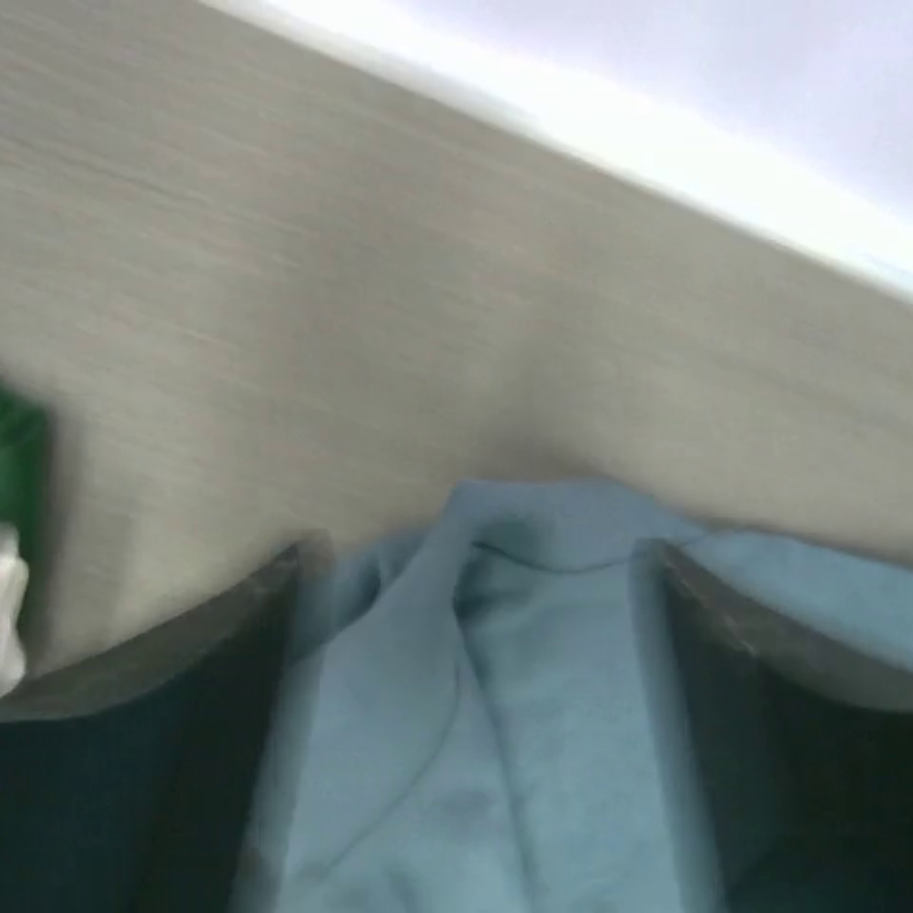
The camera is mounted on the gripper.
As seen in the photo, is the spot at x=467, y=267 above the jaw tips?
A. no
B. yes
B

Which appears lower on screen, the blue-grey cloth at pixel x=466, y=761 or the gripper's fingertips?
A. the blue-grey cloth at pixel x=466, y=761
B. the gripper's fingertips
A

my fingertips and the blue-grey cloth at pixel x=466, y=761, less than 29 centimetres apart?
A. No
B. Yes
B

